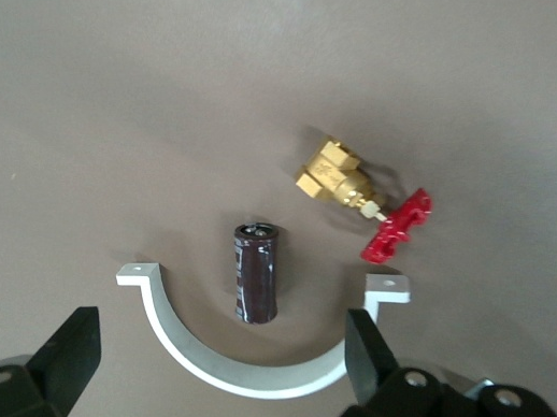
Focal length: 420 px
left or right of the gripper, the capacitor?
Right.
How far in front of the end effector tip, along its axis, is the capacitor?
Around 10.1 cm.
